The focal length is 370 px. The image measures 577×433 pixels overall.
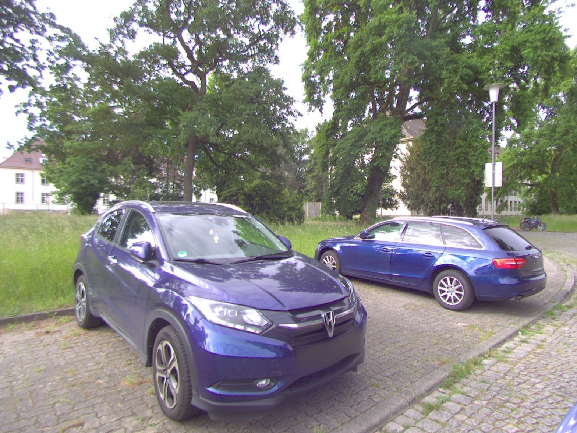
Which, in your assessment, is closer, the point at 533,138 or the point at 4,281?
the point at 4,281

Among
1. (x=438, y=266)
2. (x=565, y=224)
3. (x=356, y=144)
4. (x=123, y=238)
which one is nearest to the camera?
(x=123, y=238)

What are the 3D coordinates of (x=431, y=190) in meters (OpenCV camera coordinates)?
(16.23, -2.81, 40.63)

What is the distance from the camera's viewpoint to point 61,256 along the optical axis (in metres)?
6.33

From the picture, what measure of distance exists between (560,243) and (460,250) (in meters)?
15.8

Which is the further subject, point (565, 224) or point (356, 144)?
point (565, 224)

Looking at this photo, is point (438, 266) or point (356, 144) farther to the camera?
point (356, 144)

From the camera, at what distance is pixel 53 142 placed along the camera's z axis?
43187mm

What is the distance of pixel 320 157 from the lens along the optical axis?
29.2m

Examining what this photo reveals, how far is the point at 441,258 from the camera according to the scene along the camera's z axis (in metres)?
5.93

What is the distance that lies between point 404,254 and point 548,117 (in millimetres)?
50302

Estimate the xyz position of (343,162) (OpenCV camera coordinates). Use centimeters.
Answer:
(339, -317, 2228)

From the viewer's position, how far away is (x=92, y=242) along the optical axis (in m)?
4.59

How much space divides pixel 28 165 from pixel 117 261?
91842 millimetres

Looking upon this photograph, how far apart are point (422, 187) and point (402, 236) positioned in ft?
128

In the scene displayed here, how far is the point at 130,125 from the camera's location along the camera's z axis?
20367 mm

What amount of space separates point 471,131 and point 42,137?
1946 inches

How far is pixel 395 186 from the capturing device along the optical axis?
152ft

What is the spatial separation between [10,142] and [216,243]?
47694mm

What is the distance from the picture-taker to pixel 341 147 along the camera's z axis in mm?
26004

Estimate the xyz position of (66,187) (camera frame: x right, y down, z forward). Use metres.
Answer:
(-24.46, -3.07, 41.31)

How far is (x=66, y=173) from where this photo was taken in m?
41.0

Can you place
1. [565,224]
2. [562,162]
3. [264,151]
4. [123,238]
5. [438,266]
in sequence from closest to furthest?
[123,238]
[438,266]
[264,151]
[565,224]
[562,162]
